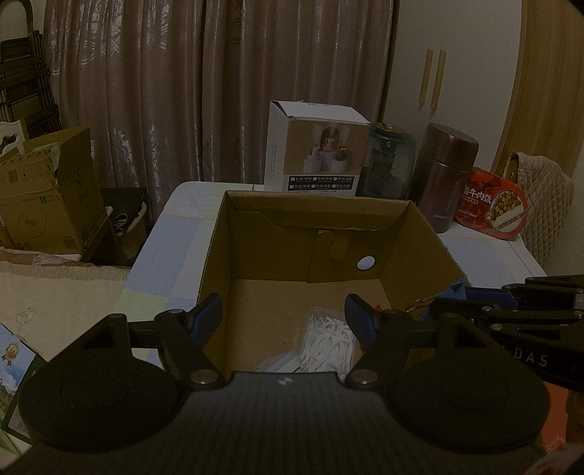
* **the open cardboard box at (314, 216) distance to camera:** 293mm
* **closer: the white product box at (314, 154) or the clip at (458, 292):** The clip
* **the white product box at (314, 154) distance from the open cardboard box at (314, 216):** 134mm
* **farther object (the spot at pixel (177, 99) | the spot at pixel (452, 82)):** The spot at pixel (177, 99)
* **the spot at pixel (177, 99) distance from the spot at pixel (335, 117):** 1116mm
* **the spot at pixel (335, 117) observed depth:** 372mm
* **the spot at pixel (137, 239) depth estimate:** 1293mm
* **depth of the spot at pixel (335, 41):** 1013mm
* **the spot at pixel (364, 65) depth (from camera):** 1140mm
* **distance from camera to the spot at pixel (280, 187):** 415mm
